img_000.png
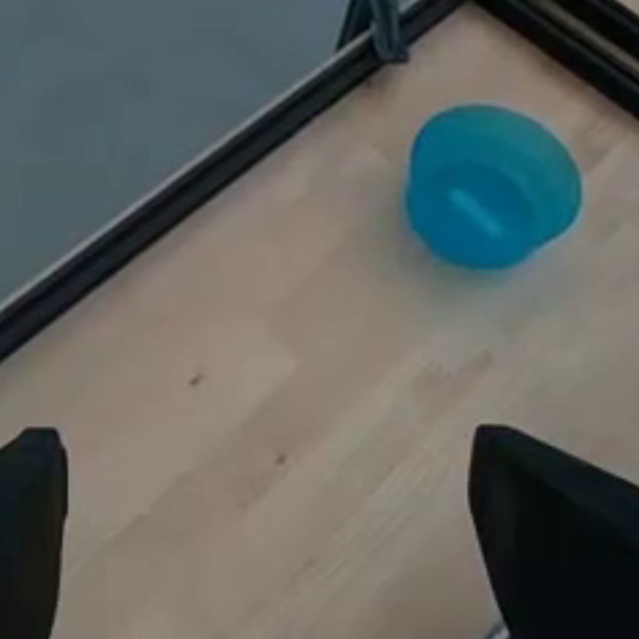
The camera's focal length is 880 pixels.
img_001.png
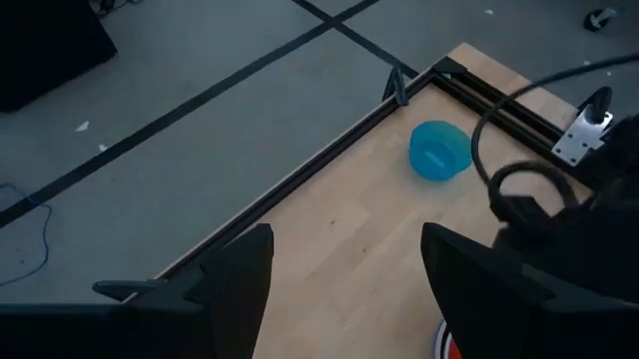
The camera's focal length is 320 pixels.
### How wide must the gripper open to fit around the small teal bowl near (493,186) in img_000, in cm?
12.0

